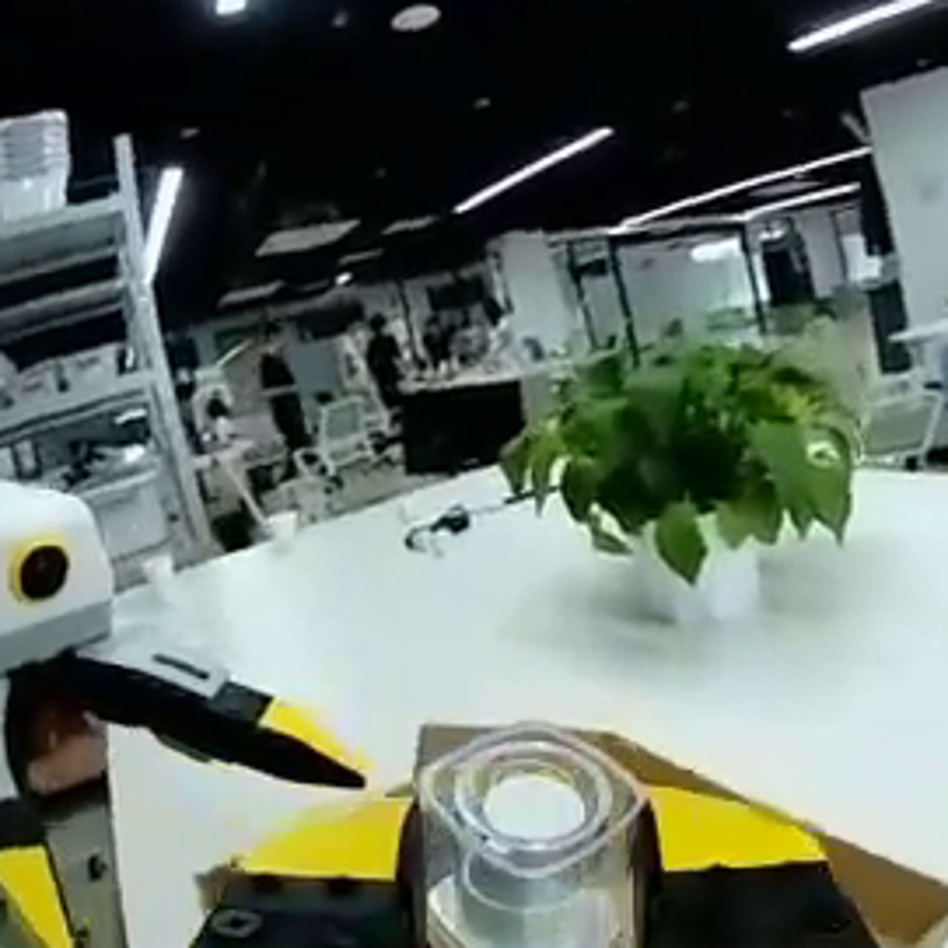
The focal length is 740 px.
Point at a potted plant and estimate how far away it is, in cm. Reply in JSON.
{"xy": [690, 453], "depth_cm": 67.6}
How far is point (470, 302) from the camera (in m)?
5.99
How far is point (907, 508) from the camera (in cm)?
92.4
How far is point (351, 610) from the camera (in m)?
1.07
